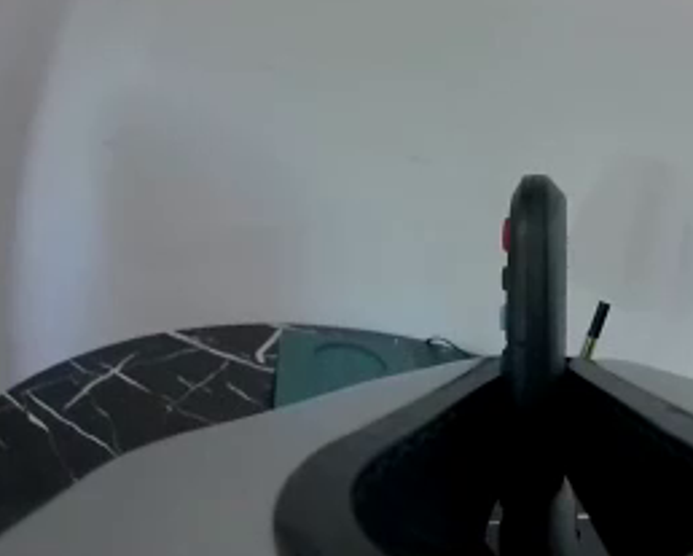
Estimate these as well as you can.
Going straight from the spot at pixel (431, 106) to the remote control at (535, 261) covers 0.58m.
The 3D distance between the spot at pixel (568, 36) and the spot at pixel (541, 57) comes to 0.06m.
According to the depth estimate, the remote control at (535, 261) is 0.08m from the camera.
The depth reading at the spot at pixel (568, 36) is 0.50m.
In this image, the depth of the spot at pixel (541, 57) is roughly 0.53m.
